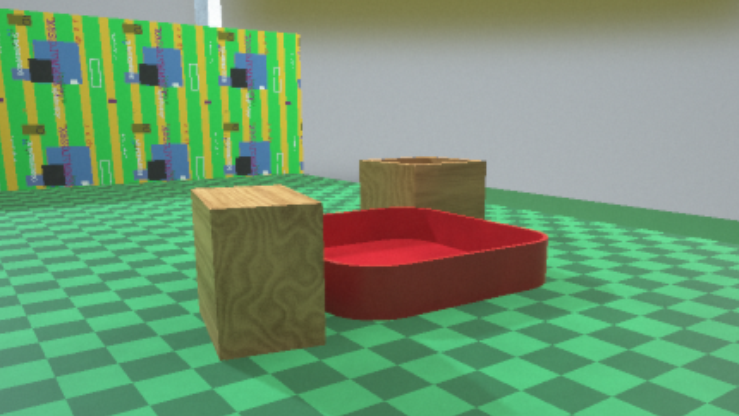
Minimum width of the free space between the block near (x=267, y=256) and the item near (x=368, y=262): 9mm
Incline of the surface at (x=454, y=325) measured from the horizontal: 0 degrees
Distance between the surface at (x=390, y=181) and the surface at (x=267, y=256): 323mm
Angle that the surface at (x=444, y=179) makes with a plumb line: 0 degrees
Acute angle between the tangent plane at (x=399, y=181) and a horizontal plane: 90 degrees
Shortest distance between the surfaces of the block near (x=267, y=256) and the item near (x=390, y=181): 218mm
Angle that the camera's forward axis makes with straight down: 81 degrees
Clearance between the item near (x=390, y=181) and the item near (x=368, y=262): 9mm
